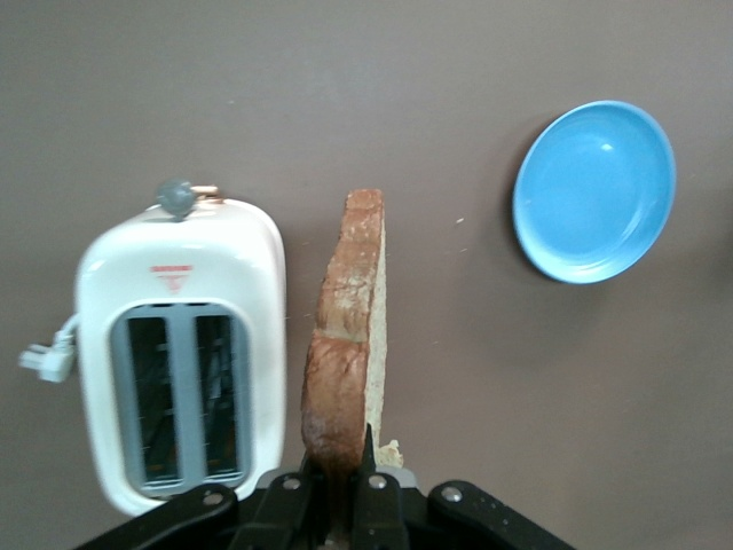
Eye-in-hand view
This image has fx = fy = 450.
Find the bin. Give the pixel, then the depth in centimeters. I can't tell, because I don't see any bin.
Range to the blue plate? Its depth is about 50.3 centimetres.
